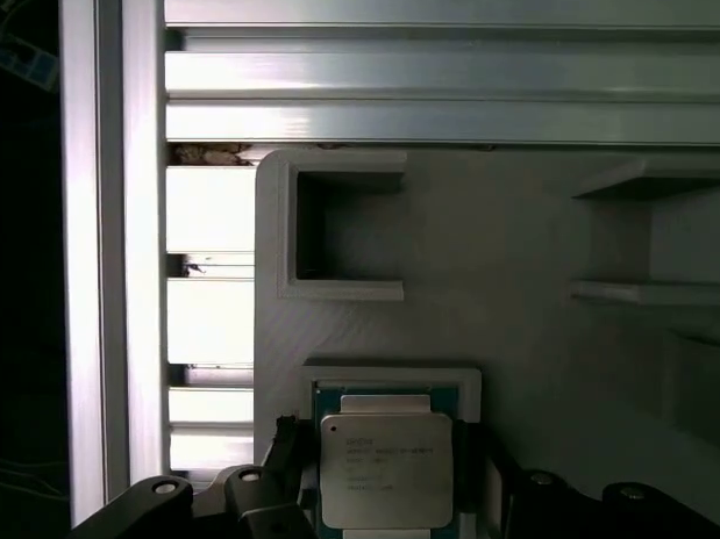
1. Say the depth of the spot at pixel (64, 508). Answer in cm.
~101.0 centimeters
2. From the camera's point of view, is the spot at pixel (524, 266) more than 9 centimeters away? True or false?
true
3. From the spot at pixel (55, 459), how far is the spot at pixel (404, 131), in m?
~1.192 meters
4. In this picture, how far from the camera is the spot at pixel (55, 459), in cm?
~100.3 centimeters
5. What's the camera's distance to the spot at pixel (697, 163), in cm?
~11.9 centimeters
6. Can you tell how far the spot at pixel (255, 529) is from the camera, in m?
~0.083 meters
